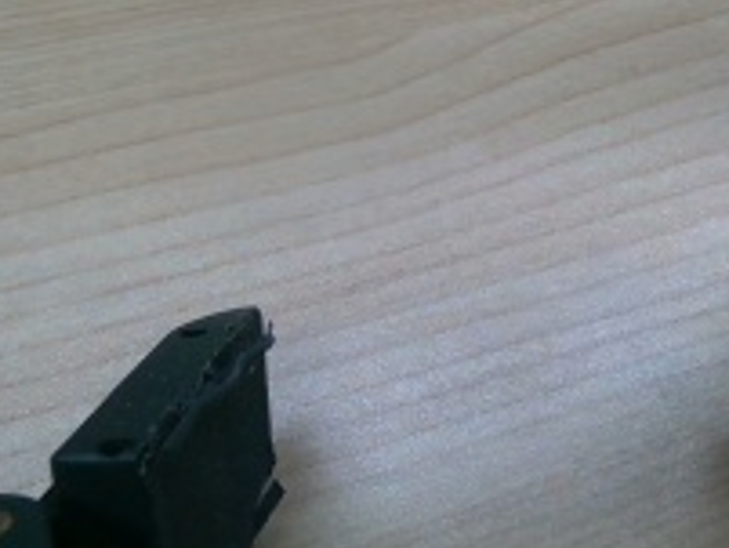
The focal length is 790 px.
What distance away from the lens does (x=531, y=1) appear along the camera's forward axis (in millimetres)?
153

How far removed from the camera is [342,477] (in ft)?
0.344

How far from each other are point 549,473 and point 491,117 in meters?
0.064

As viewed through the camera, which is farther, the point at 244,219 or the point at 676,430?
the point at 244,219

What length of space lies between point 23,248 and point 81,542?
0.246 feet

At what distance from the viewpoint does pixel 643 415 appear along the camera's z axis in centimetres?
10.6

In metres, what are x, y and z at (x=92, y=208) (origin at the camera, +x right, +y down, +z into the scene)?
(-0.044, -0.010, 0.133)

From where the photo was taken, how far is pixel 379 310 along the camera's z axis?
0.389 feet

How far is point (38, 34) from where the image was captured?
157mm

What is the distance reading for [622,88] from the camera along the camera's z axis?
0.457 feet

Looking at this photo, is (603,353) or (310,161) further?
(310,161)

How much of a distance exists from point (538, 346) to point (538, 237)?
0.019 m

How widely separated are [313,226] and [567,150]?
0.147 feet

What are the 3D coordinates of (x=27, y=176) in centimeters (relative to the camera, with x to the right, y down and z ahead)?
(-5.6, -1.6, 13.8)

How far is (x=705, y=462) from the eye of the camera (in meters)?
0.101

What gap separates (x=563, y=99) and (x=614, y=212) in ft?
0.084

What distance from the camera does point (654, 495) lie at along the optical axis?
100 millimetres

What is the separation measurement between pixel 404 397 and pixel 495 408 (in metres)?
0.013

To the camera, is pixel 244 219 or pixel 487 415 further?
pixel 244 219

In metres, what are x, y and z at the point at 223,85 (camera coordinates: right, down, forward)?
(-0.025, -0.034, 0.147)

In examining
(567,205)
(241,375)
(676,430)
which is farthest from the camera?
(567,205)

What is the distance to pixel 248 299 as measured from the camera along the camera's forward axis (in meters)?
0.121

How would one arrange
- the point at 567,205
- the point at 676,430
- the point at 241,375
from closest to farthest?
the point at 241,375 → the point at 676,430 → the point at 567,205
